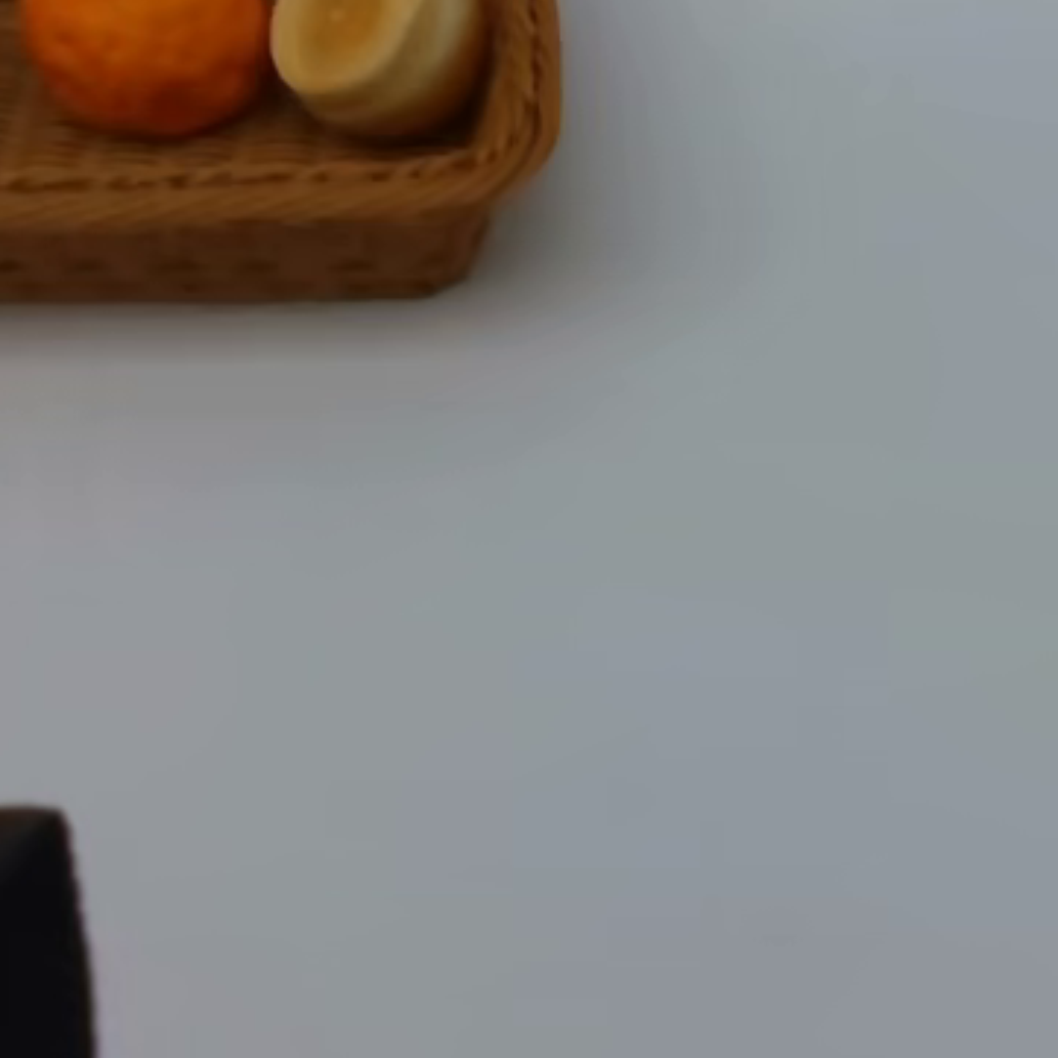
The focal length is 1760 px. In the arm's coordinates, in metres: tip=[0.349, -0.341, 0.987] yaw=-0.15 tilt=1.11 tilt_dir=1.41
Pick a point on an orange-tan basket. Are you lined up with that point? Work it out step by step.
Orange-tan basket: at (148, 235)
Going straight down, the gripper lands: below the image
Offset right in the image ≈ -0.156 m
Offset up in the image ≈ 0.323 m
Image right, in the arm's axes = (cos(yaw), sin(yaw)) = (cos(-0.15), sin(-0.15)) = (0.989, -0.149)
Image up, in the arm's axes = (-sin(yaw), cos(yaw)) = (0.149, 0.989)
Move = offset right · image right + offset up · image up = -0.156 · (0.989, -0.149) + 0.323 · (0.149, 0.989) = (-0.106, 0.343) m
New position = tip + move = (0.349, -0.341) + (-0.106, 0.343) = (0.243, 0.002) m
Distance to move = √((-0.106)² + 0.343²) = 0.359 m
Lined up (within 0.02 m)? 0.359 ≥ 0.02, so no
